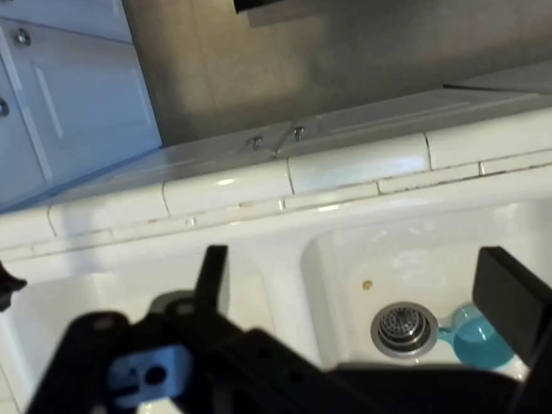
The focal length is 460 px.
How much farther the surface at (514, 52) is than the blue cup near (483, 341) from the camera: 555 millimetres.
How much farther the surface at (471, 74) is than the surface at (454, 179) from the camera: 790 millimetres.
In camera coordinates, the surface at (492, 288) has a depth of 150 millimetres.
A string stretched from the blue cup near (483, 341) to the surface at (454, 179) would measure 348 millimetres.
